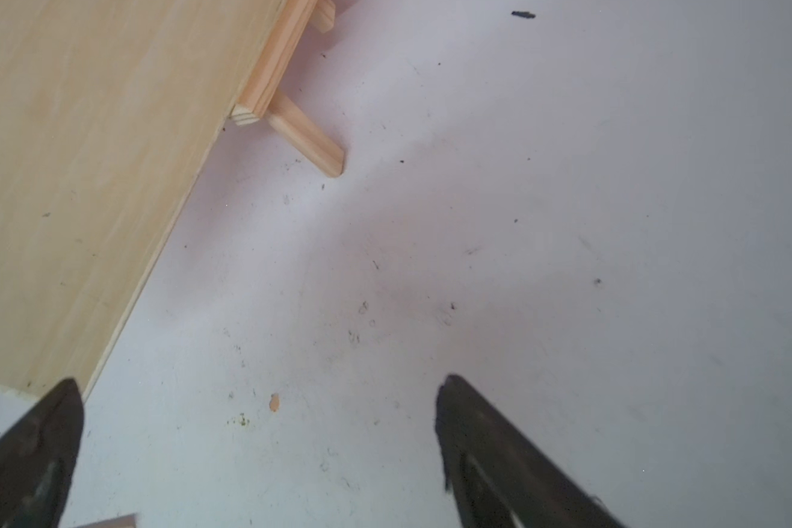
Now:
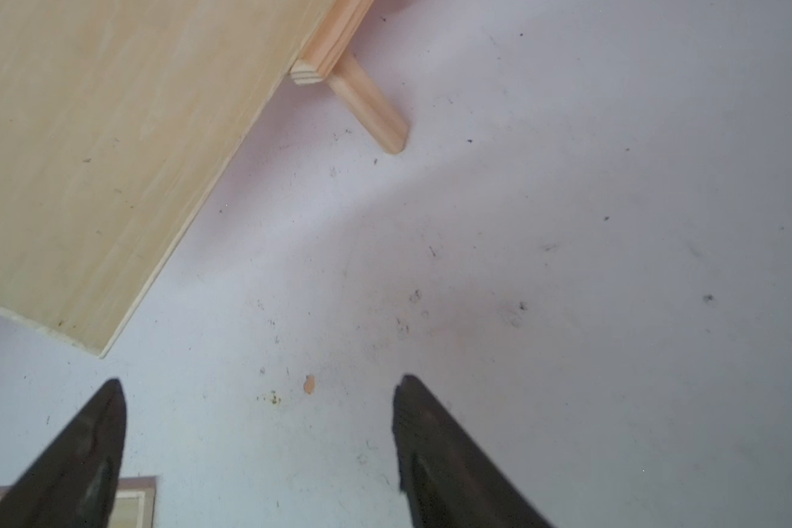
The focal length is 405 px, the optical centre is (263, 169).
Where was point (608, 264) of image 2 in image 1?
[518, 260]
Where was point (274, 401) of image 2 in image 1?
[243, 423]
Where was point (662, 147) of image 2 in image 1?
[555, 155]
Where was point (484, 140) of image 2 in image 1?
[414, 160]
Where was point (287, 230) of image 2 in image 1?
[248, 258]
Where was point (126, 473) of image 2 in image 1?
[106, 515]
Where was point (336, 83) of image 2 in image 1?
[273, 120]
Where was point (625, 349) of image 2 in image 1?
[536, 334]
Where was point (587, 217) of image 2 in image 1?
[500, 220]
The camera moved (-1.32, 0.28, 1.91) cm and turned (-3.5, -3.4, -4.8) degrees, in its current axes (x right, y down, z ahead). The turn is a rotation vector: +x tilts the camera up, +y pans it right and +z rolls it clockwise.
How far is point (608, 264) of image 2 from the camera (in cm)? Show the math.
Same point in image 1: (518, 260)
Lens distortion: small
With the camera's turn undone = (518, 260) rotated by (3.5, 3.4, 4.8) degrees = (541, 260)
Shift in x = 541 − 608 = -67 px
Pixels from centre = 541 − 263 = 278 px
Depth = (focal length × move right − pixels from centre × move ahead) / shift = (405 × (-1.32) − 278 × 1.91) / (-67) = (-534.6 − 530.98) / (-67) = -1065.58 / (-67) = 15.9 cm
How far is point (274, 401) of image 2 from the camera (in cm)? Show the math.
Same point in image 1: (243, 423)
Lens distortion: small, but non-square pixels can throw off triangulation
Depth by eye ≈ 20.3 cm
